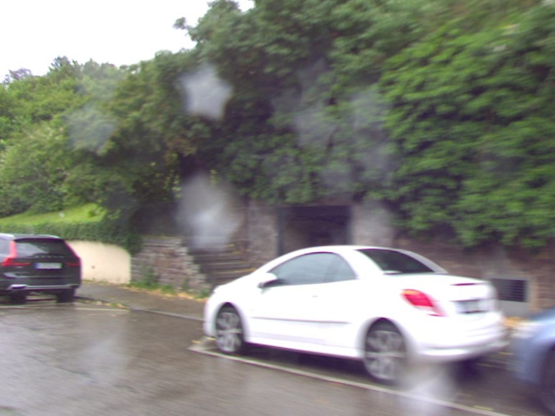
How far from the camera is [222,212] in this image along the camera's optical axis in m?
17.2

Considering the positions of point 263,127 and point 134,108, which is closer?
point 263,127

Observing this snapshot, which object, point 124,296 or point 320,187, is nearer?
point 320,187

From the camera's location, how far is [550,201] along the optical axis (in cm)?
943

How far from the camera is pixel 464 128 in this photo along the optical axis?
33.7ft

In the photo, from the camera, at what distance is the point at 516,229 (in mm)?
9521

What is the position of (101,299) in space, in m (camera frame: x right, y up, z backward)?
(-4.87, -2.53, -18.99)

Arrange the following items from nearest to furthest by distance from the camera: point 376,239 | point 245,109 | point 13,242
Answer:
point 376,239
point 245,109
point 13,242

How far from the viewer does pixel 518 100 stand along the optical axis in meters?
9.53

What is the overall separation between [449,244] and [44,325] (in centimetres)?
885

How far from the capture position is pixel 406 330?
240 inches

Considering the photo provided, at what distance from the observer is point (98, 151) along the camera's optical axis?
1688cm

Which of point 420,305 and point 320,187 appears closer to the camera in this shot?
point 420,305

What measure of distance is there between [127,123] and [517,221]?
10.6 metres

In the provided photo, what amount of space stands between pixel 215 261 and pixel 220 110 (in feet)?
12.3

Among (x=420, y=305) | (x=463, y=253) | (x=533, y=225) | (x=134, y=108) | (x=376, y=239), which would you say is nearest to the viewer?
(x=420, y=305)

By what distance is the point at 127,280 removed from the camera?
17.9 m

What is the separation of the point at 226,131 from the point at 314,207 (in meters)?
3.19

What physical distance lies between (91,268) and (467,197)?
12671mm

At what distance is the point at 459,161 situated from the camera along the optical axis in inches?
415

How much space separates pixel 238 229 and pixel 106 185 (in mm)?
3468

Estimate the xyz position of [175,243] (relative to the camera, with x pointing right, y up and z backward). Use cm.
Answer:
(-280, -98, -1869)

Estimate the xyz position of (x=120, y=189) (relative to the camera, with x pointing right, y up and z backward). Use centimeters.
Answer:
(-380, 44, -1666)
